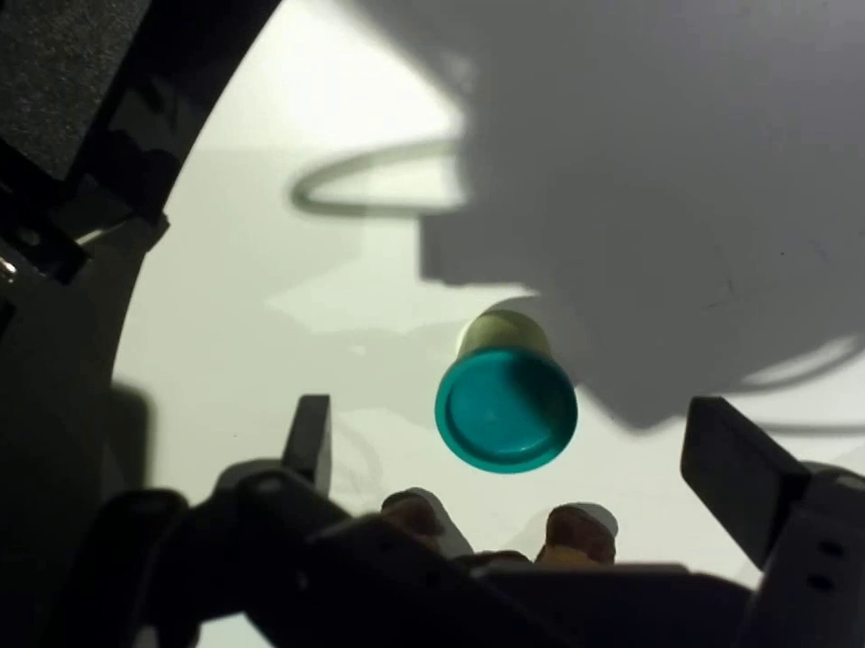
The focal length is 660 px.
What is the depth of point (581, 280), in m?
0.27
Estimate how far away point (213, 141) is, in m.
0.27
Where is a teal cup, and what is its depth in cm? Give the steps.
Pixel: (505, 399)
Edges: (450, 367), (575, 427)
Apparent span = sqrt((575 - 450)^2 + (427 - 367)^2) = 139 px
Physical span: about 5.0 cm
Distance from the camera = focal length * physical span / apparent span = 660 * 5.0 / 139 = 23.7 cm
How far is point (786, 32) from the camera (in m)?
0.22
